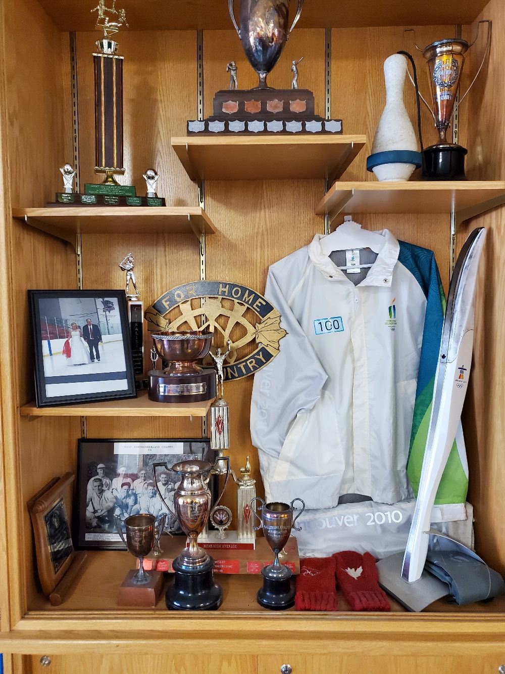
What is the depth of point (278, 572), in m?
1.156
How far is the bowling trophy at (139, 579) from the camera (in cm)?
121.7
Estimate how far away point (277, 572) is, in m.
1.156
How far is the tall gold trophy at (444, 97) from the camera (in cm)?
122.8
